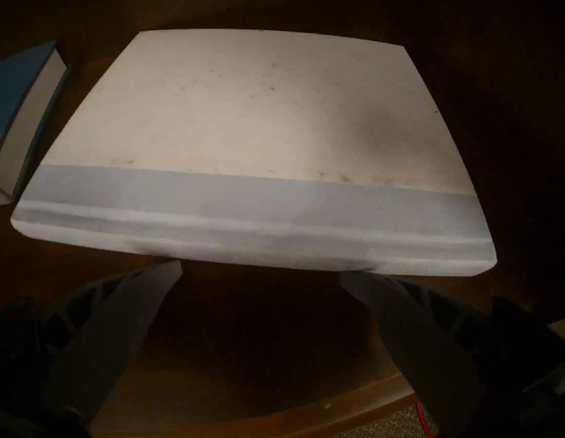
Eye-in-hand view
Quick sanity check: the plain white book at <258, 111> more than 80 mm out from the camera? Yes or no? yes
the depth at the surface at <73, 210>? Measure in millimetres. No need to be exact. Use a full sentence. The z-distance from the camera to the surface at <73, 210> is 94 mm.
distance from camera to the surface at <136, 390>? Measure in millimetres. No need to be exact. Use a full sentence. From the lens, the surface at <136, 390> is about 89 mm away.
depth from camera for the surface at <54, 223>
Measure in millimetres. No need to be exact. Tell me briefly. The camera depth at the surface at <54, 223> is 92 mm.
